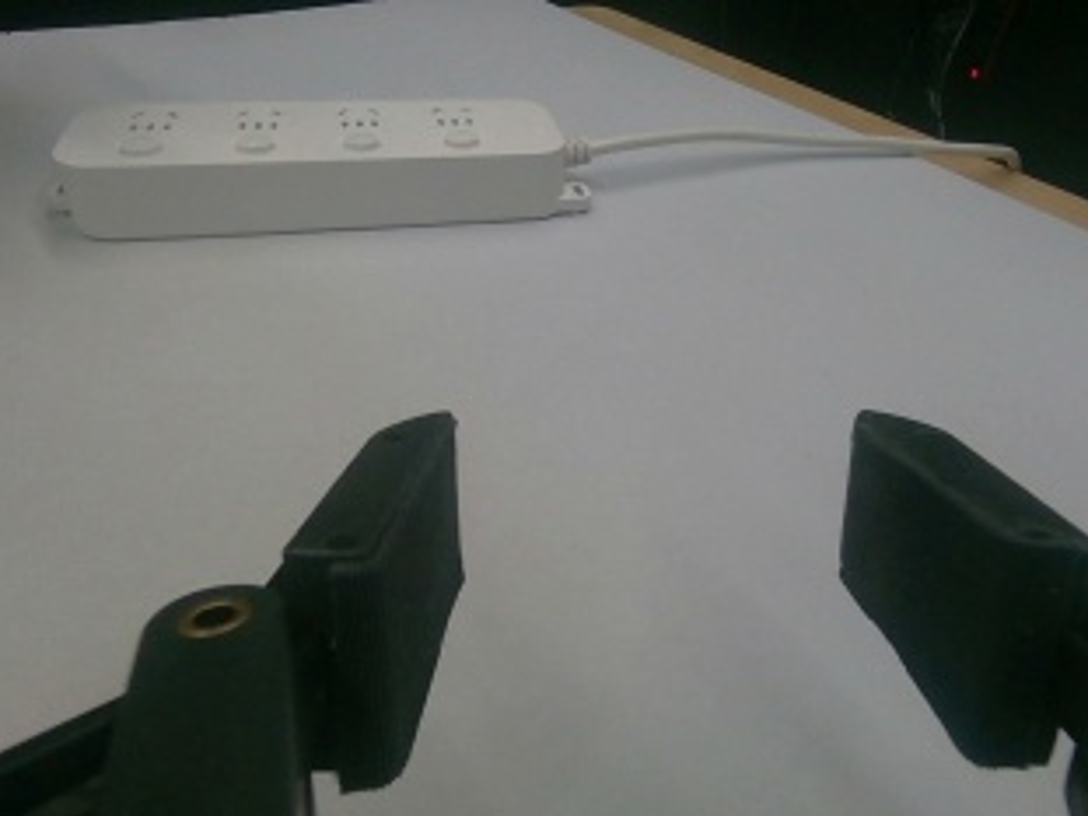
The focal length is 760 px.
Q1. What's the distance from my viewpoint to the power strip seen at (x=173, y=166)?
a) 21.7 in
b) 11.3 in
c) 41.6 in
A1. b)

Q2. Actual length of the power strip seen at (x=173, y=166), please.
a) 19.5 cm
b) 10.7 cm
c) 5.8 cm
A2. a)

